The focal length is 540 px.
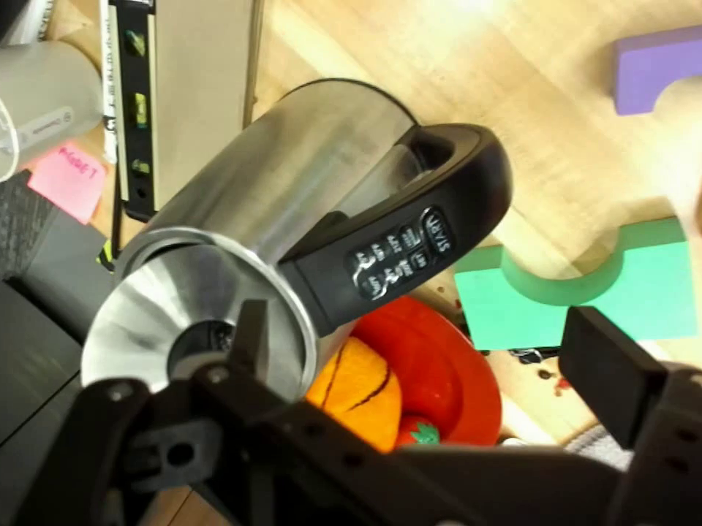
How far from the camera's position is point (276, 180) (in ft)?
0.94

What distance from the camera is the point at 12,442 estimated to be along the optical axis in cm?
206.3

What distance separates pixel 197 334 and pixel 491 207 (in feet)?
0.50

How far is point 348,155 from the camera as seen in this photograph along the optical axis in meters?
0.33

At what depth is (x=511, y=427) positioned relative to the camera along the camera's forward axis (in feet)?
1.72

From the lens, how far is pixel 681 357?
0.44 metres

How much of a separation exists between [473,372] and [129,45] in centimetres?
40.3

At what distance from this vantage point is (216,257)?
0.24 meters

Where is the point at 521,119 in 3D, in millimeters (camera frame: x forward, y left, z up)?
(382, -119, 100)

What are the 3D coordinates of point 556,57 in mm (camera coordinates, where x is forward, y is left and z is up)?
(357, -133, 134)

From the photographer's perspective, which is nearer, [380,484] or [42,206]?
[380,484]

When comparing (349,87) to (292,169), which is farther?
(349,87)

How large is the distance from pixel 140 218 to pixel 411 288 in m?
0.38

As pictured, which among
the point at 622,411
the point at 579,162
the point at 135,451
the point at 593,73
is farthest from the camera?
the point at 579,162

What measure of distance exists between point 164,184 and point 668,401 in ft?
1.52

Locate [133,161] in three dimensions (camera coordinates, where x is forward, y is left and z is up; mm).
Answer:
(495, 206, 97)

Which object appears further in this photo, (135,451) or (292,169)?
(292,169)

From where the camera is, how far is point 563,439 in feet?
1.69

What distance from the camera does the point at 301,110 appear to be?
36.9cm

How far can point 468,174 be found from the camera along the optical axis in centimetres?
25.3

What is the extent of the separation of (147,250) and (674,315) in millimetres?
347

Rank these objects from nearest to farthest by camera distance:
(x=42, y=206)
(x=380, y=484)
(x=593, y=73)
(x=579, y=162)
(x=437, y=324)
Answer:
(x=380, y=484), (x=593, y=73), (x=579, y=162), (x=437, y=324), (x=42, y=206)

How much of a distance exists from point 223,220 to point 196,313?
45 millimetres
